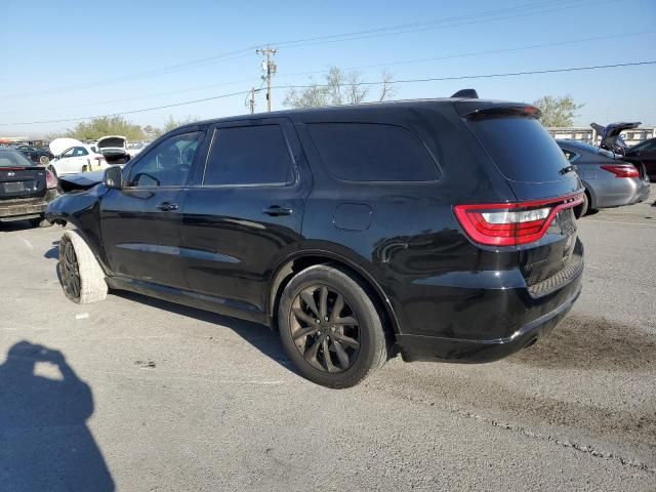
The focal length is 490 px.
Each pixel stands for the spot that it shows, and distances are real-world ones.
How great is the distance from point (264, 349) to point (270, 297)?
0.67 metres

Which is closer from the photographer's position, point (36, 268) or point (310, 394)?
point (310, 394)

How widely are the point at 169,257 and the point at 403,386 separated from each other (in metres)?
2.14

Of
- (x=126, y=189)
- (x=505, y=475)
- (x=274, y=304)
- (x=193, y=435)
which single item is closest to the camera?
(x=505, y=475)

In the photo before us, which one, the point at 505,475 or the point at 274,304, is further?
the point at 274,304

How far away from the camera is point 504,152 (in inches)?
109

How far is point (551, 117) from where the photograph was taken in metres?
60.7

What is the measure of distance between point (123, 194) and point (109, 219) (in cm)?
32

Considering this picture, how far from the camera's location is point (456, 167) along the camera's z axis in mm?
2686

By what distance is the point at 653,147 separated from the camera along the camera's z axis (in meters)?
13.6

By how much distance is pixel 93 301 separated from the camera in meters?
5.14

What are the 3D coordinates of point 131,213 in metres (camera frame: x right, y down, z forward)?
(-1.73, -0.28, 4.36)

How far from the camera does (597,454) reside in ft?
8.17

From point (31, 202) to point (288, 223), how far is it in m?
8.43

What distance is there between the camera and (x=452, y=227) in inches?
103

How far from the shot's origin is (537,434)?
2.68m

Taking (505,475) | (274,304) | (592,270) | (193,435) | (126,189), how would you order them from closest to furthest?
(505,475), (193,435), (274,304), (126,189), (592,270)

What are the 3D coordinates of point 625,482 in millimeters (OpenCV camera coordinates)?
(1372, 1088, 2277)

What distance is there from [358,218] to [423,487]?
1.45 metres

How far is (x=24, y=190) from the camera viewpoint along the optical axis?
373 inches

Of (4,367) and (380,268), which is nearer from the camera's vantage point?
(380,268)

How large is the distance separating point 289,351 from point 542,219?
5.95 ft

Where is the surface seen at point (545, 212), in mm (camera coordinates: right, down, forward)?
(1200, -184, 2725)
